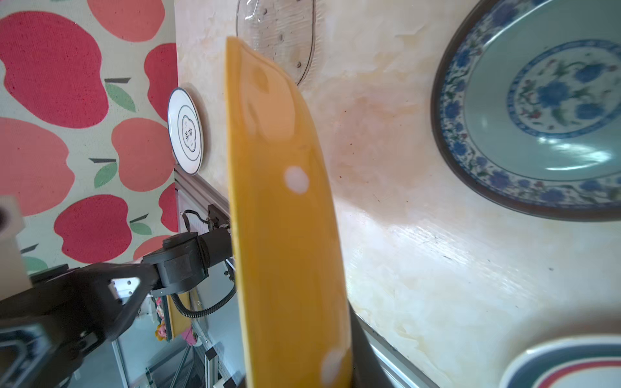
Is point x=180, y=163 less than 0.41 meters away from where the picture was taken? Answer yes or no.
No.

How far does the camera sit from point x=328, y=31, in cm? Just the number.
24

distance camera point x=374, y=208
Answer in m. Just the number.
0.24

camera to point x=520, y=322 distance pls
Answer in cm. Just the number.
18

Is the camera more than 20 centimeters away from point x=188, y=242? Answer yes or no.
Yes.

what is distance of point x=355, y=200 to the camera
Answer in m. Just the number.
0.26

